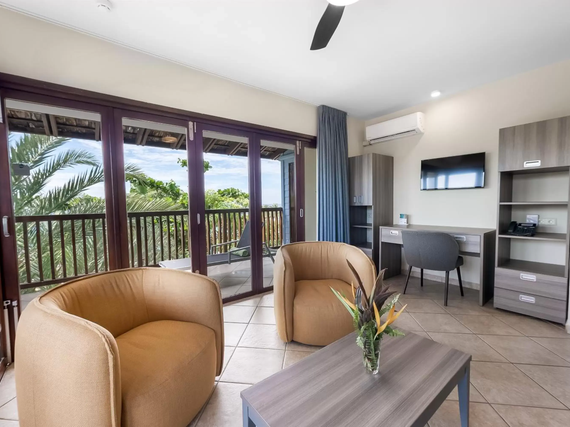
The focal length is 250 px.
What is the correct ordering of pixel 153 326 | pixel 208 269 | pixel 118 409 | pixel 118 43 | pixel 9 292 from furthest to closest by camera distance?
pixel 208 269 → pixel 118 43 → pixel 9 292 → pixel 153 326 → pixel 118 409

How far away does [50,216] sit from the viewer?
1.96 m

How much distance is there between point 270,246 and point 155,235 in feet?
4.59

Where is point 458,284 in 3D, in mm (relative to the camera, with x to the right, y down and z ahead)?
(2302, 951, 3401)

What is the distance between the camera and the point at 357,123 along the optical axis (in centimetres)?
410

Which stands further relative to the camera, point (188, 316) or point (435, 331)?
point (435, 331)

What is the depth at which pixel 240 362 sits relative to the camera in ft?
5.82

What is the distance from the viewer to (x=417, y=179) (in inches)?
144

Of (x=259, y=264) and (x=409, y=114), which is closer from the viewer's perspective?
(x=259, y=264)

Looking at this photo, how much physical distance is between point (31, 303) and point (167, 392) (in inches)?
27.2

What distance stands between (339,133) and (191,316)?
3.13 meters

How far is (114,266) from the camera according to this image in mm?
2145

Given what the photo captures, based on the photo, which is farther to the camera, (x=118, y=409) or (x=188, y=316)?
(x=188, y=316)

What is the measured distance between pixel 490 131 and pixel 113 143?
4.03 meters

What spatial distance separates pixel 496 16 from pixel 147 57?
2835 millimetres

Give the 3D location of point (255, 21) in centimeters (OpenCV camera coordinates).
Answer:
(-22, -144, 186)

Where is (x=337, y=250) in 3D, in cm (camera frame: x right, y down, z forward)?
(48, 34, 233)

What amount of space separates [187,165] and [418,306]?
9.38 ft

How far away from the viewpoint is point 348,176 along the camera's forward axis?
12.5 ft

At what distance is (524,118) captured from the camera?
279 cm

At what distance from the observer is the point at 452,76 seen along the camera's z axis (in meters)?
2.79

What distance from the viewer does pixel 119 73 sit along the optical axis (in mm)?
2108

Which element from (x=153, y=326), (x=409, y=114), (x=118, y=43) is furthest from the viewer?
(x=409, y=114)
